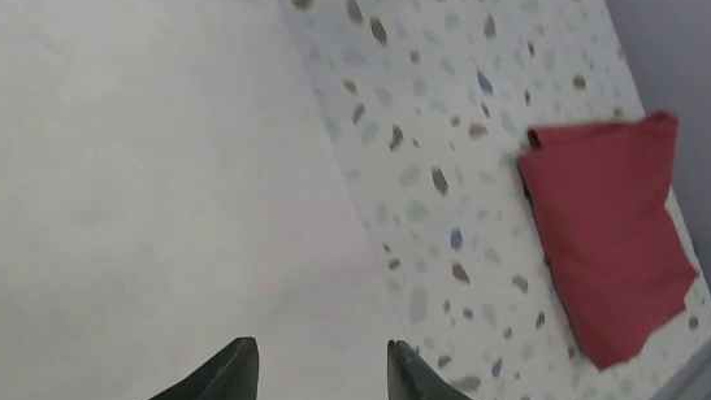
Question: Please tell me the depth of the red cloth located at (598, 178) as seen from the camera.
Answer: The estimated depth of the red cloth located at (598, 178) from the camera is 42.5cm.

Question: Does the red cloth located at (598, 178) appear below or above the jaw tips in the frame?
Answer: The red cloth located at (598, 178) appears above the jaw tips in the frame.

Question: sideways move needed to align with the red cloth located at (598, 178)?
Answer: To be in line with the red cloth located at (598, 178), the fingertips should slide 22.1cm right.

